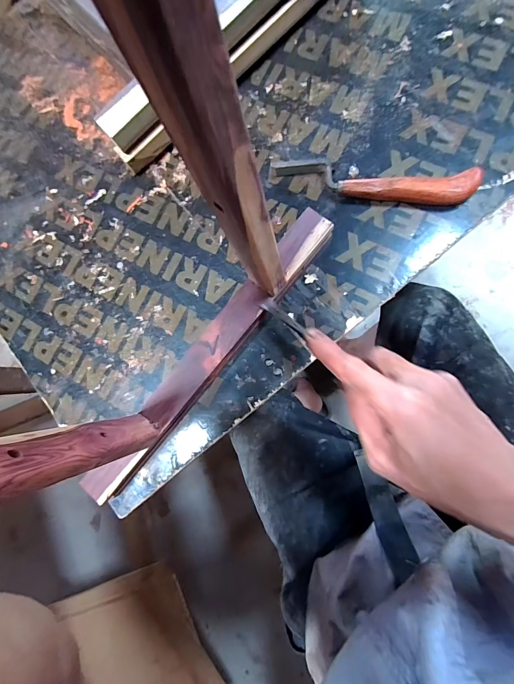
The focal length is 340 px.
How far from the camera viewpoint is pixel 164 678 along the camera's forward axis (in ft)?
2.630

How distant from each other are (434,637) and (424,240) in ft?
0.999

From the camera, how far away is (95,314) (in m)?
0.355

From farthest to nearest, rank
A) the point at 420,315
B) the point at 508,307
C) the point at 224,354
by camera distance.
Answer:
the point at 508,307 > the point at 420,315 > the point at 224,354

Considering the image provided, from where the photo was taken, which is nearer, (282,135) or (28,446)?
(28,446)

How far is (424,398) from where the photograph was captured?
0.210m

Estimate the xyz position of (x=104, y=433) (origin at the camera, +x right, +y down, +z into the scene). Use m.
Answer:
(-0.108, 0.065, 0.238)

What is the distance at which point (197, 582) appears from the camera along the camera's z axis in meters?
0.991

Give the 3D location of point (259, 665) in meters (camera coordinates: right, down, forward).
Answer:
(0.008, 0.921, 0.953)

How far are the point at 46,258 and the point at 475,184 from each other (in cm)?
43.7

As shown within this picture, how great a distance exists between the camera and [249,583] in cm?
98.6

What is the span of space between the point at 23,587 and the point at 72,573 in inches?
8.57

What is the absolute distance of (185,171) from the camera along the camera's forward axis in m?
0.362

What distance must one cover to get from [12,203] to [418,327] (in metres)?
0.546

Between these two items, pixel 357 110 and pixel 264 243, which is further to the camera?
pixel 357 110

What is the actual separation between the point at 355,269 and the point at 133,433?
9.74 inches

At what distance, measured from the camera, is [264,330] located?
33.0cm

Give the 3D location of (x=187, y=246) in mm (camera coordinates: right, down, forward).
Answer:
(-72, -100, 348)

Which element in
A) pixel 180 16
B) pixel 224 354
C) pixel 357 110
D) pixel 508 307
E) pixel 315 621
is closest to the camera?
pixel 180 16

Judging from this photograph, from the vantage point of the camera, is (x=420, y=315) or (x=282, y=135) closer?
(x=282, y=135)

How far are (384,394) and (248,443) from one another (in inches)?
13.28

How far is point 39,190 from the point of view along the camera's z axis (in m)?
0.380

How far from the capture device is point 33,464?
6.67 inches
